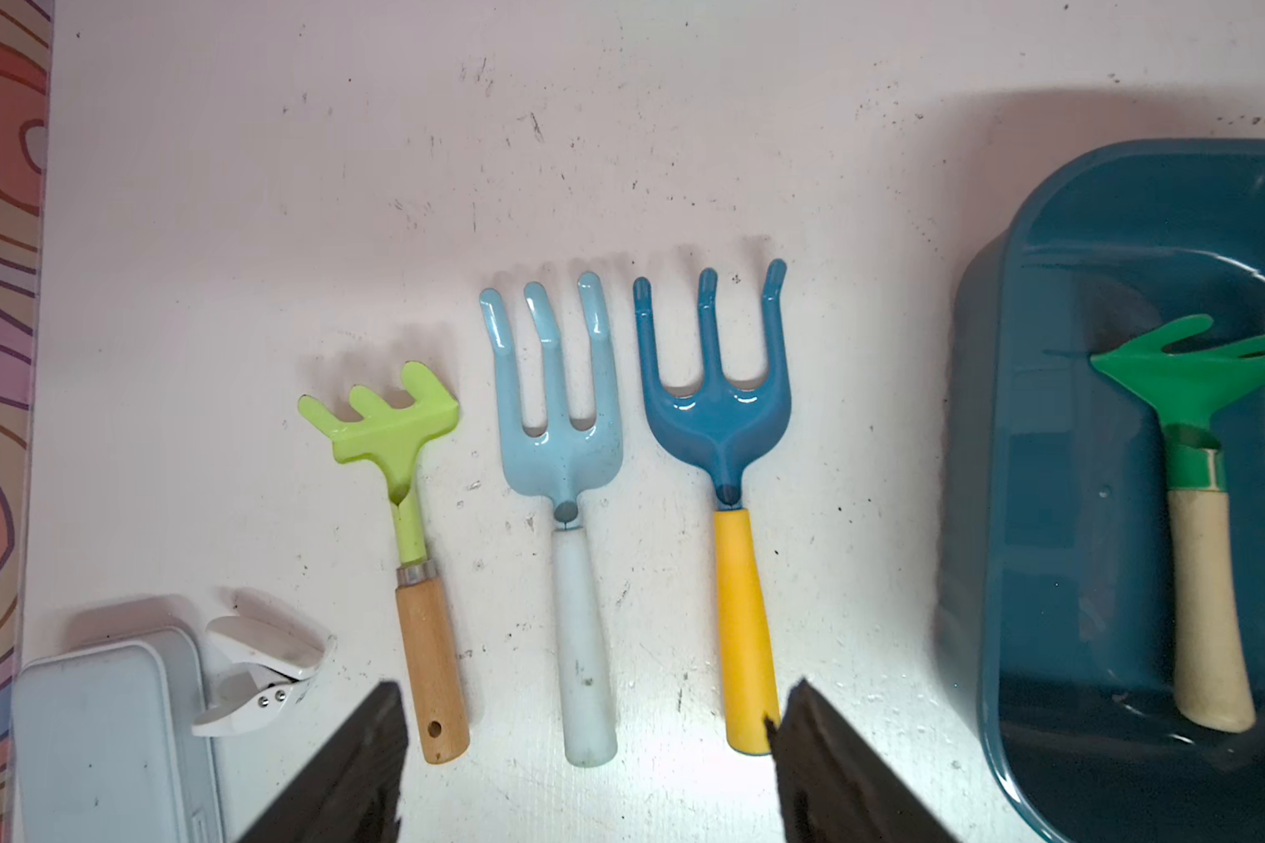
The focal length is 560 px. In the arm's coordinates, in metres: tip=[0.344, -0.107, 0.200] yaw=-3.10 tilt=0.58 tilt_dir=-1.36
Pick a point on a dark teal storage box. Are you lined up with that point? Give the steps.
Dark teal storage box: at (998, 515)
Going straight down, the gripper lands at: (630, 549)
Gap right in the image: about 0.136 m
Gap up in the image: about 0.022 m
Image right, in the arm's axes = (cos(yaw), sin(yaw)) = (cos(-3.10), sin(-3.10)) = (-0.999, -0.042)
Image up, in the arm's axes = (-sin(yaw), cos(yaw)) = (0.042, -0.999)
Move = gap right * image right + gap up * image up = 0.136 * (-0.999, -0.042) + 0.022 * (0.042, -0.999) = (-0.135, -0.028) m
Goal = tip + move = (0.344, -0.107) + (-0.135, -0.028) = (0.209, -0.135) m
Distance to move = sqrt((-0.135)^2 + (-0.028)^2) = 0.138 m
Lined up (within 0.02 m)? 0.138 >= 0.02, so no
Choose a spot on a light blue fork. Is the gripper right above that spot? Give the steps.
Light blue fork: at (555, 401)
Going straight down, the gripper lands at: (630, 549)
Gap right in the image: about -0.037 m
Gap up in the image: about 0.071 m
Image right, in the arm's axes = (cos(yaw), sin(yaw)) = (cos(-3.10), sin(-3.10)) = (-0.999, -0.042)
Image up, in the arm's axes = (-sin(yaw), cos(yaw)) = (0.042, -0.999)
Move = gap right * image right + gap up * image up = -0.037 * (-0.999, -0.042) + 0.071 * (0.042, -0.999) = (0.040, -0.069) m
Goal = tip + move = (0.344, -0.107) + (0.040, -0.069) = (0.384, -0.176) m
Distance to move = sqrt(0.040^2 + (-0.069)^2) = 0.080 m
Lined up (within 0.02 m)? 0.080 >= 0.02, so no
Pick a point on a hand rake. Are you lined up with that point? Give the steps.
Hand rake: at (1188, 446)
Going straight down, the gripper lands at: (630, 549)
Gap right in the image: about 0.243 m
Gap up in the image: about 0.046 m
Image right, in the arm's axes = (cos(yaw), sin(yaw)) = (cos(-3.10), sin(-3.10)) = (-0.999, -0.042)
Image up, in the arm's axes = (-sin(yaw), cos(yaw)) = (0.042, -0.999)
Move = gap right * image right + gap up * image up = 0.243 * (-0.999, -0.042) + 0.046 * (0.042, -0.999) = (-0.241, -0.056) m
Goal = tip + move = (0.344, -0.107) + (-0.241, -0.056) = (0.103, -0.163) m
Distance to move = sqrt((-0.241)^2 + (-0.056)^2) = 0.247 m
Lined up (within 0.02 m)? 0.247 >= 0.02, so no
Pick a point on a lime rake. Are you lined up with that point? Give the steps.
Lime rake: at (393, 428)
Going straight down, the gripper lands at: (630, 549)
Gap right in the image: about -0.121 m
Gap up in the image: about 0.058 m
Image right, in the arm's axes = (cos(yaw), sin(yaw)) = (cos(-3.10), sin(-3.10)) = (-0.999, -0.042)
Image up, in the arm's axes = (-sin(yaw), cos(yaw)) = (0.042, -0.999)
Move = gap right * image right + gap up * image up = -0.121 * (-0.999, -0.042) + 0.058 * (0.042, -0.999) = (0.123, -0.053) m
Goal = tip + move = (0.344, -0.107) + (0.123, -0.053) = (0.467, -0.160) m
Distance to move = sqrt(0.123^2 + (-0.053)^2) = 0.134 m
Lined up (within 0.02 m)? 0.134 >= 0.02, so no
